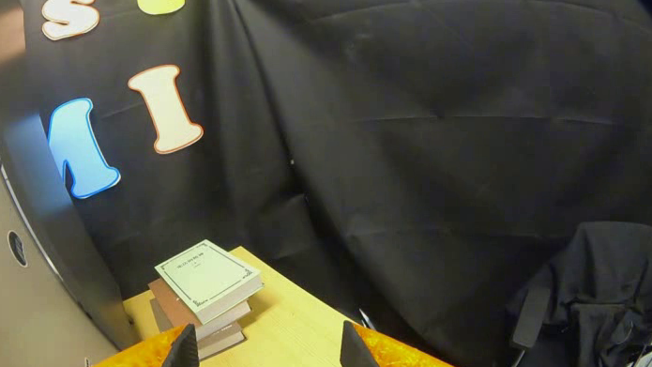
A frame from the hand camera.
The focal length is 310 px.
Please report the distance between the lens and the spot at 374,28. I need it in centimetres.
Approximately 64.7 centimetres.
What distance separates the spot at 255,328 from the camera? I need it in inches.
Approximately 21.2 inches.
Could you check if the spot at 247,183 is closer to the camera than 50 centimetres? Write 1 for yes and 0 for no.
0
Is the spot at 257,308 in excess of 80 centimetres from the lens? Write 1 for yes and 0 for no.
0
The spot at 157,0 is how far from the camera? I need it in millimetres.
Approximately 714 millimetres.
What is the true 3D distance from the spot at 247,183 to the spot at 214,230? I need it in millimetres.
Approximately 202 millimetres.
